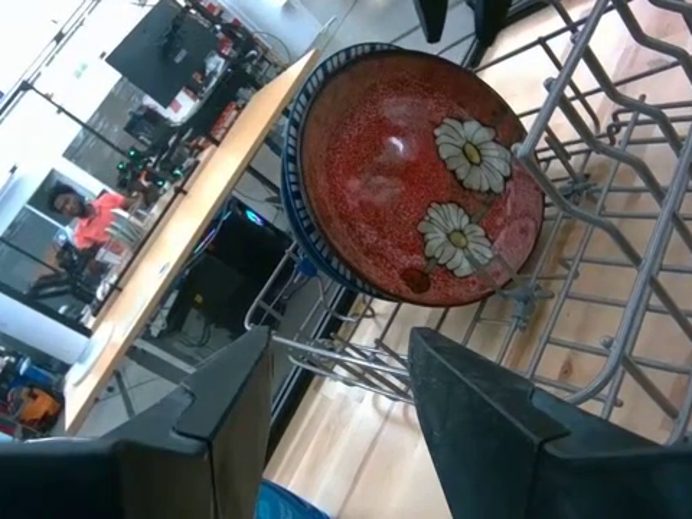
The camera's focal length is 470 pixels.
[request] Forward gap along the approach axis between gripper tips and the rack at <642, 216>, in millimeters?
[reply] 222 millimeters
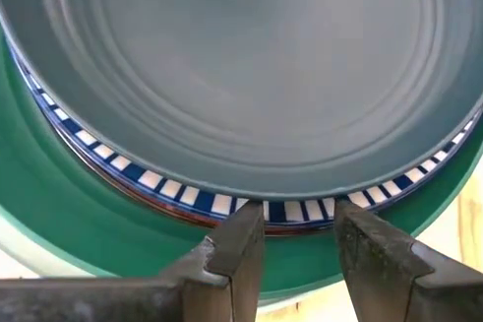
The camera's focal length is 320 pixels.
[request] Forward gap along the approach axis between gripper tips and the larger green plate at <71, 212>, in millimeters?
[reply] 9 millimeters
